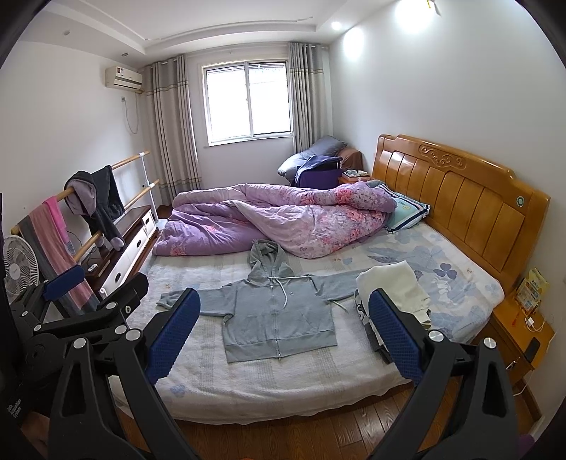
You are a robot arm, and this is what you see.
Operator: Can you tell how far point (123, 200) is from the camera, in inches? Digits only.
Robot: 85.7
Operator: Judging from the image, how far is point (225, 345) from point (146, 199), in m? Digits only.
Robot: 2.604
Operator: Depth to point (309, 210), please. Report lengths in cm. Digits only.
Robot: 135.0
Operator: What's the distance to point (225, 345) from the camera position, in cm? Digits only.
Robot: 70.1
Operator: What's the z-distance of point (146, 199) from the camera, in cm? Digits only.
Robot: 252.7
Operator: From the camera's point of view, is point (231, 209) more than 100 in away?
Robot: no
